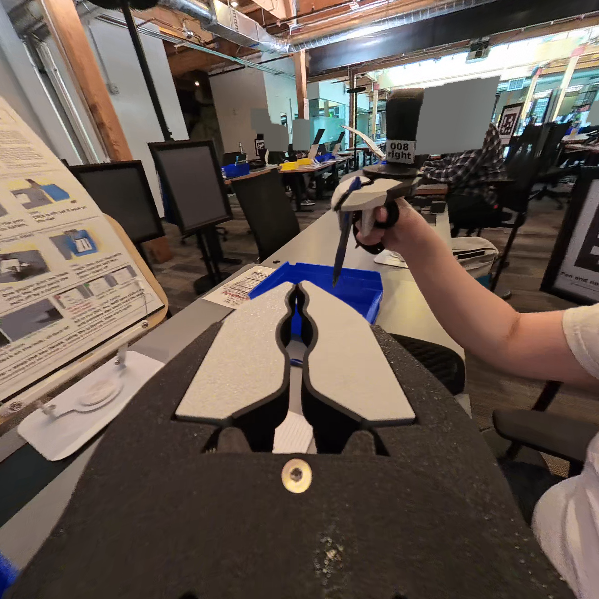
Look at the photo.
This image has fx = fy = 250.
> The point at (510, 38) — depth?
464.0cm
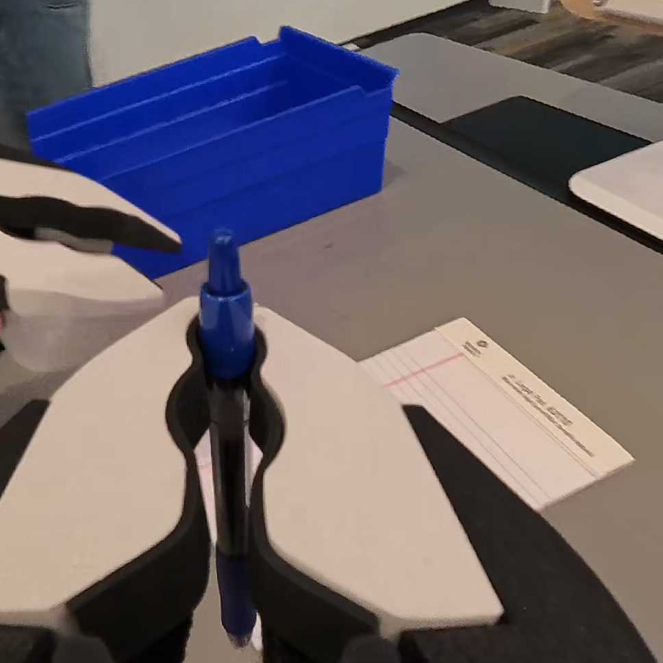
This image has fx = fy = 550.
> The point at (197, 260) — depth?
45.8cm
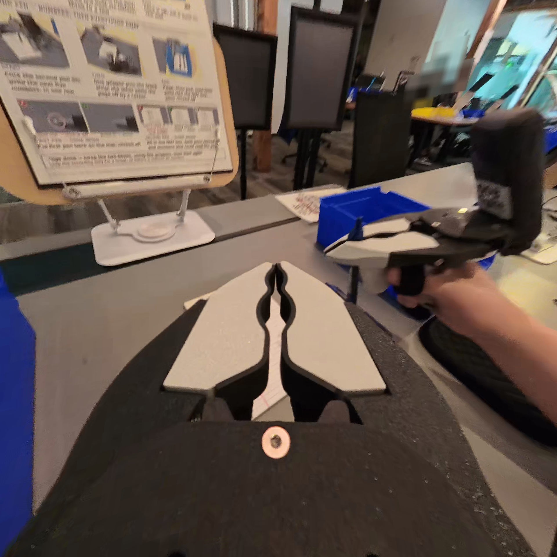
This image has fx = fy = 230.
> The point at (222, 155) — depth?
42.9cm
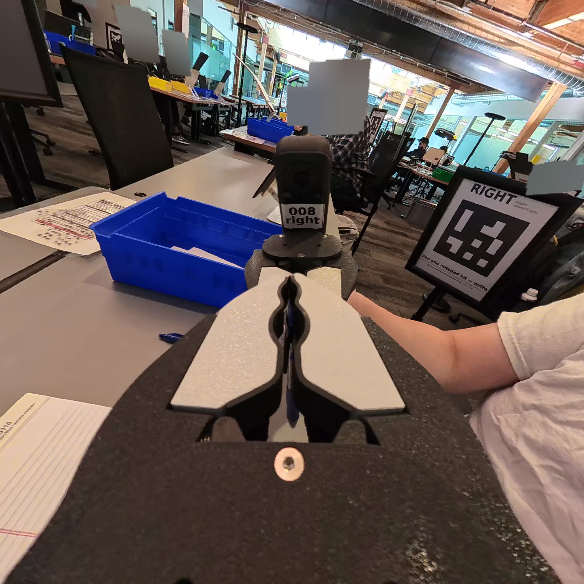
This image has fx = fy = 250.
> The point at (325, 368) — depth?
7.4cm
